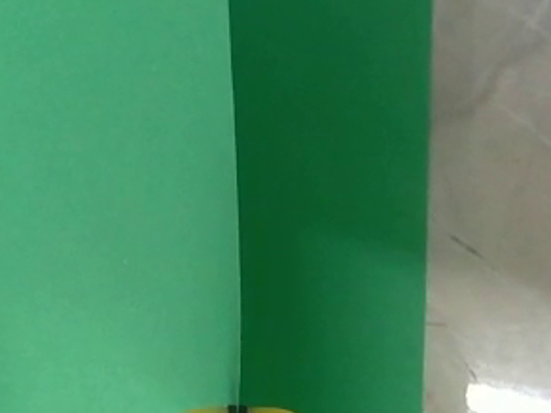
If I'm looking through this camera, how far away is the point at (x=332, y=69), in metres?
Answer:
about 0.114 m
Give me the range from the camera to the point at (x=515, y=95). Give it in metres.
Answer:
about 0.101 m
What's the depth of the point at (x=540, y=230) in this frame, in metres?
Answer:
about 0.105 m
Estimate how far the point at (x=332, y=69) lies from the point at (x=515, y=95) in the physical scene. Give it in metres.
Answer:
about 0.027 m
Estimate depth: the point at (x=466, y=334). Give it in metres.
Answer:
about 0.115 m
How far away does the point at (x=504, y=239) sit from the point where this was shot, in metres?
Answer:
about 0.108 m
